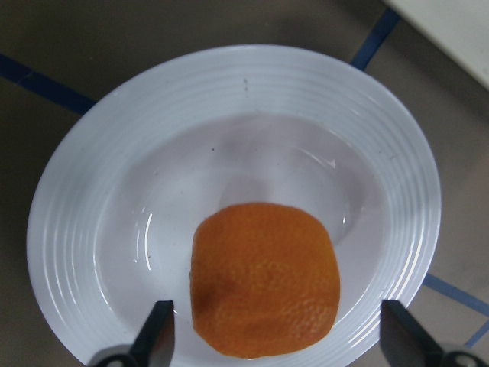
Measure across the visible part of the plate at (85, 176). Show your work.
True span ≈ 22.2 cm
Edge pixels: (31, 206), (440, 206)
Apparent span = 440 - 31 = 409 px
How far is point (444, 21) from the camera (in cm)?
20.6
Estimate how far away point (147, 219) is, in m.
0.203
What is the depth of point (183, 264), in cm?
22.4
